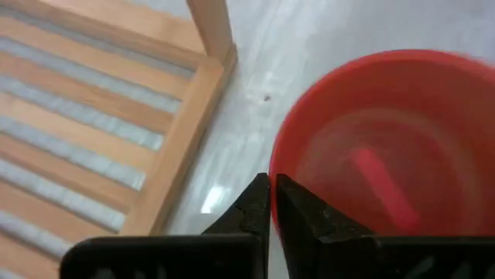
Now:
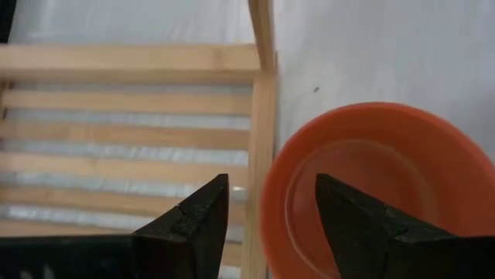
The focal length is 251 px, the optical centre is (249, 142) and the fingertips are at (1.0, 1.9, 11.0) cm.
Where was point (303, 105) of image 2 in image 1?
[247, 109]
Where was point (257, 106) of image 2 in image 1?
[192, 94]
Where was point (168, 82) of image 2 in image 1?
[117, 42]
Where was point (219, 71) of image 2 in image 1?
[166, 44]
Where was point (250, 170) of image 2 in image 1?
[157, 157]
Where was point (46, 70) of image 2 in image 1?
out of view
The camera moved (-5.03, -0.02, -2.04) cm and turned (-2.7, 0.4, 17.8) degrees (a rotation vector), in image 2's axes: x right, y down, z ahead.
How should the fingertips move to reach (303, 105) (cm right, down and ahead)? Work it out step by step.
Match in image 1: (247, 109)
Lens distortion: small
Corrected for the turn = (247, 109) rotated by (2.7, -0.4, -17.8) degrees = (233, 100)
Parallax in x = 233 − 303 = -70 px
Pixels from centre = 233 − 249 = -16 px
Depth = (focal length × move right − pixels from centre × move ahead) / parallax = (251 × (-5.03) − (-16) × (-2.04)) / (-70) = (-1262.53 − 32.64) / (-70) = -1295.17 / (-70) = 18.5 cm
Right of the camera = (x − centre x) × depth / focal length = (303 − 249) × 18.5 / 251 = 4.0 cm
Down from the camera = (y − centre y) × depth / focal length = (105 − 142) × 18.5 / 251 = -2.7 cm
From the fingertips = (right, down, depth) − fingertips = (4.0, -2.7, 18.5) − (1.0, 1.9, 11.0) = (3.0, -4.6, 7.5) cm
Between the fingers? no
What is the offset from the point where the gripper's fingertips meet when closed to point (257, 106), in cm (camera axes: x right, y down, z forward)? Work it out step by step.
Match in image 1: (192, 94)
Lens distortion: small
Corrected for the turn = (192, 94) rotated by (2.7, -0.4, -17.8) degrees = (176, 102)
Parallax in x = 176 − 257 = -81 px
Pixels from centre = 176 − 249 = -73 px
Depth = (focal length × move right − pixels from centre × move ahead) / parallax = (251 × (-5.03) − (-73) × (-2.04)) / (-81) = (-1262.53 − 148.92) / (-81) = -1411.45 / (-81) = 17.4 cm
Right of the camera = (x − centre x) × depth / focal length = (257 − 249) × 17.4 / 251 = 0.6 cm
Down from the camera = (y − centre y) × depth / focal length = (106 − 142) × 17.4 / 251 = -2.5 cm
From the fingertips = (right, down, depth) − fingertips = (0.6, -2.5, 17.4) − (1.0, 1.9, 11.0) = (-0.4, -4.4, 6.4) cm
Between the fingers? no
